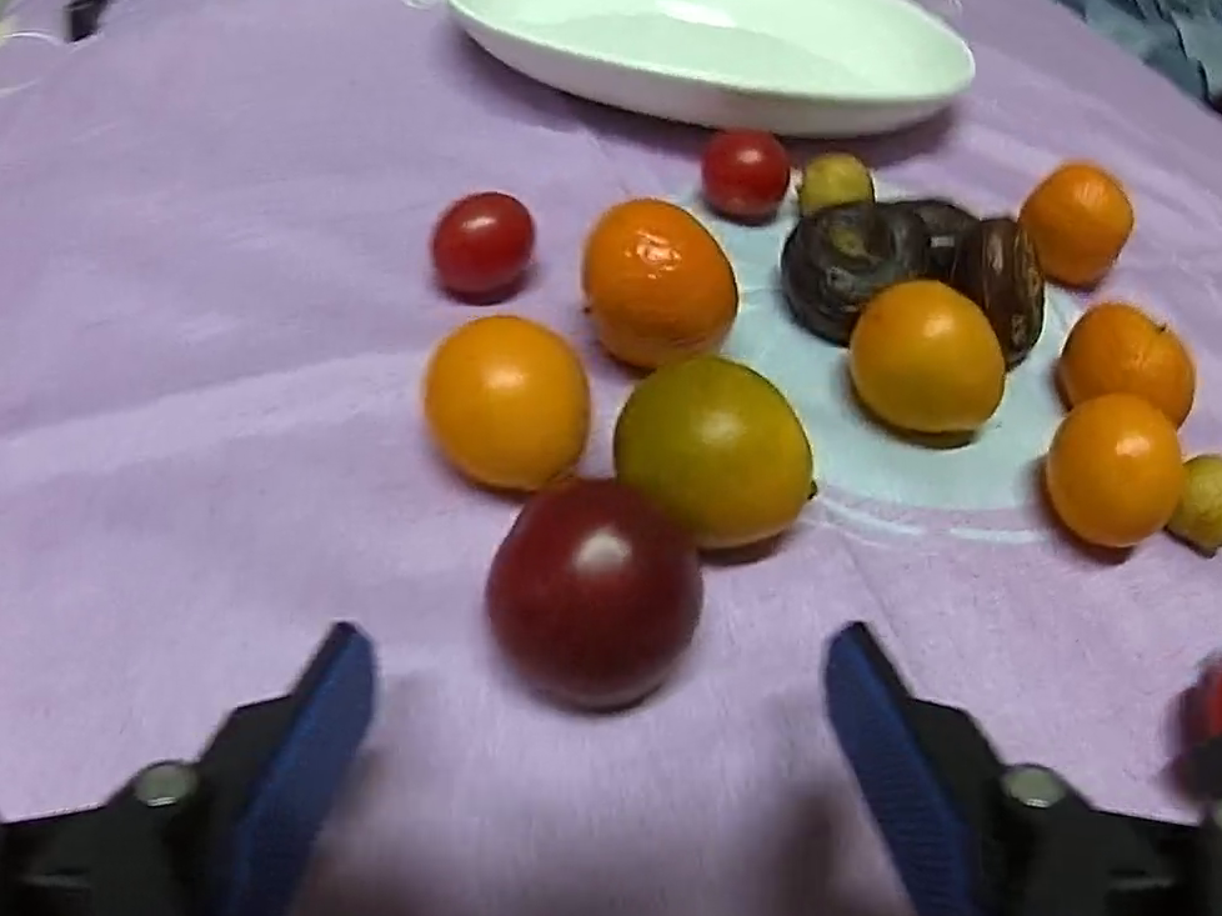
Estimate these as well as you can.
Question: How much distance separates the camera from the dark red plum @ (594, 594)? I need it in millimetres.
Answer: About 118 millimetres.

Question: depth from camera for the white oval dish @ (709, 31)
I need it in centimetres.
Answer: About 35.6 centimetres.

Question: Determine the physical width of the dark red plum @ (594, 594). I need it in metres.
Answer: About 0.035 metres.

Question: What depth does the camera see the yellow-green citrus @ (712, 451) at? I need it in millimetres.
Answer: About 142 millimetres.

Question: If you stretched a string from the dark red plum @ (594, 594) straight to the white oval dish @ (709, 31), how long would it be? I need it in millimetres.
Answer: About 337 millimetres.

